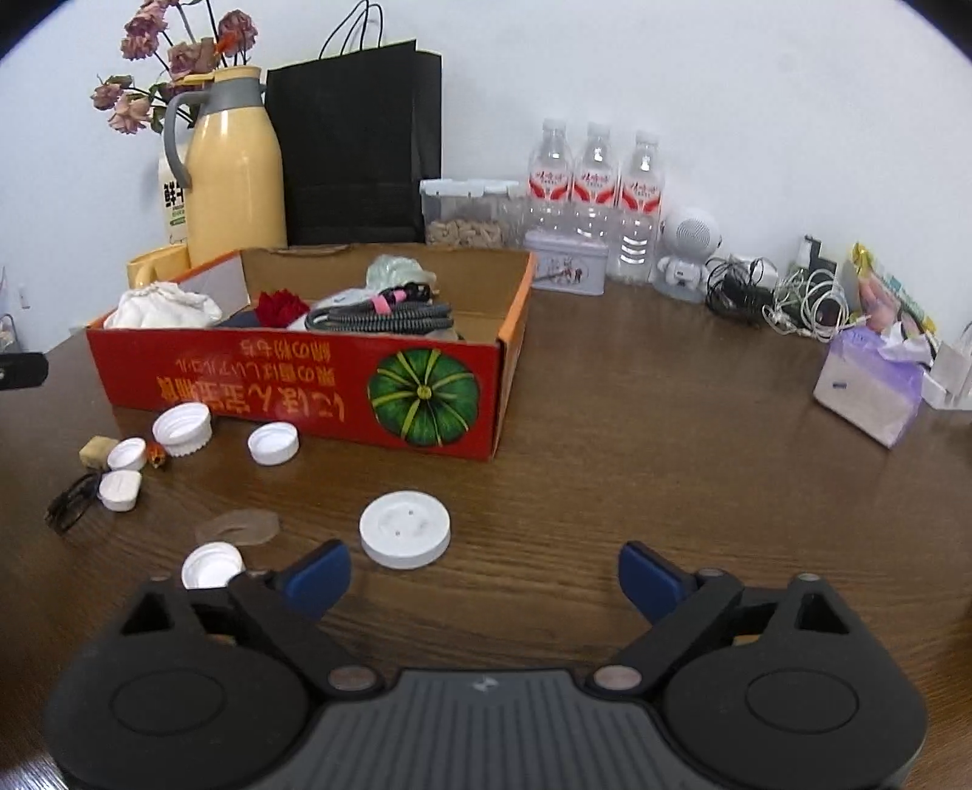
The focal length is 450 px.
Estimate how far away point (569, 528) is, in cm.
21.4
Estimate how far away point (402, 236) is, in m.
0.552
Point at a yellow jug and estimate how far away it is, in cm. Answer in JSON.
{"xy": [231, 177], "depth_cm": 41.2}
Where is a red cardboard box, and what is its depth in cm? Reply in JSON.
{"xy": [393, 391], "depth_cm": 23.0}
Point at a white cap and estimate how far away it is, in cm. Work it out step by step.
Pixel: (403, 527)
Edges: (359, 530), (449, 530)
Apparent size = 449 - 359 = 90 px
Real size ≈ 4.0 cm
Distance = focal length · real size / apparent size = 450 · 4.0 / 90 = 20.0 cm
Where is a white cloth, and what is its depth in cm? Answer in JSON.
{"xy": [160, 305], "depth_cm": 29.0}
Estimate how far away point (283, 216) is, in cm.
51.0
